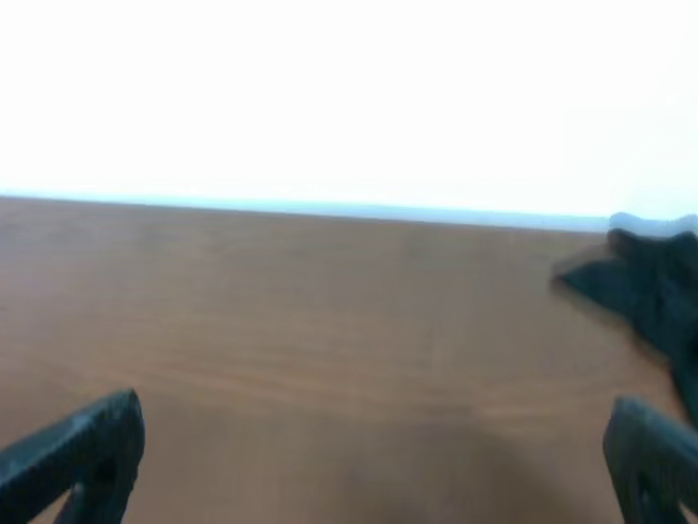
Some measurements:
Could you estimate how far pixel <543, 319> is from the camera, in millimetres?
457 millimetres
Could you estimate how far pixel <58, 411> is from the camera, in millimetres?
364 millimetres
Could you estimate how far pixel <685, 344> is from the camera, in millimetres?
397 millimetres
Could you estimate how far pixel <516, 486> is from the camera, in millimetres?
308 millimetres
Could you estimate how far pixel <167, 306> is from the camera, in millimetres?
474 millimetres
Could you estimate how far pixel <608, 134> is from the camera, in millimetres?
535 millimetres
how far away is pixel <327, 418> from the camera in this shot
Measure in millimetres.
359 millimetres
